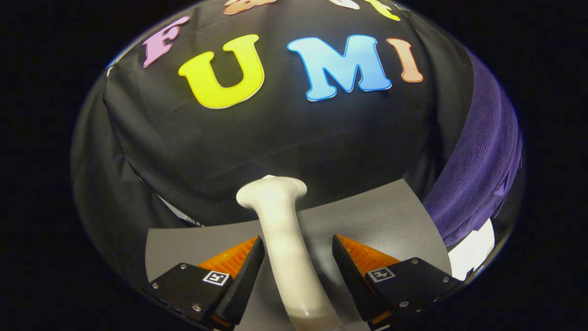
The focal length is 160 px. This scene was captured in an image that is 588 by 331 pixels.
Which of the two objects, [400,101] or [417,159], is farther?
[417,159]

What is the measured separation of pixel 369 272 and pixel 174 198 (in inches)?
31.20

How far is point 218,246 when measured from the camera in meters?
0.174

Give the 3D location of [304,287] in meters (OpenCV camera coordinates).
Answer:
(0.009, 0.112, 0.088)

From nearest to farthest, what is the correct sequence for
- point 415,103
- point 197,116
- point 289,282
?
point 289,282 < point 197,116 < point 415,103

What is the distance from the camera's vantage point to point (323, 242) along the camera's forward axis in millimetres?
154

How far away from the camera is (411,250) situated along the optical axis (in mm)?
110

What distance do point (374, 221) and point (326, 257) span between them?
0.074 meters

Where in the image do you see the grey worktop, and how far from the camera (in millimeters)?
(390, 219), 151 millimeters

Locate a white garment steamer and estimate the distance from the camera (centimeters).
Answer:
(285, 243), 12.7 centimeters

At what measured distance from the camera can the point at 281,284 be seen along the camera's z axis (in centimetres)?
9.4

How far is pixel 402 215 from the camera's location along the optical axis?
0.148 meters

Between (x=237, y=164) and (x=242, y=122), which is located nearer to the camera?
(x=242, y=122)

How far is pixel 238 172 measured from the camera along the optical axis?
2.030ft

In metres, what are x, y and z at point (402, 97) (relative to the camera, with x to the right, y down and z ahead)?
(0.460, -0.344, 0.486)

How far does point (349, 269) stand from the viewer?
8.8cm

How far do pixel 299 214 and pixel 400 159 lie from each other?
0.747m

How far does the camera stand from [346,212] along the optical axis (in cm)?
17.6

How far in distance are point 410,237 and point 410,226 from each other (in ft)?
0.051
